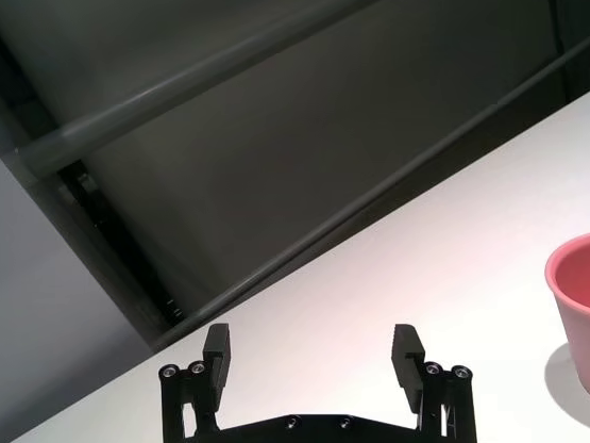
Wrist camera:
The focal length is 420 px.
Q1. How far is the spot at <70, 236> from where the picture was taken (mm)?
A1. Estimated at 478 millimeters.

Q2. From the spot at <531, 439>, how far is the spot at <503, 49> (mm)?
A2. ~1192 millimeters

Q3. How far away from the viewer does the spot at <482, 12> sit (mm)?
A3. Close to 1092 millimeters.

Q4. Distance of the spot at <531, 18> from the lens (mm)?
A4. It's 1179 millimeters away.

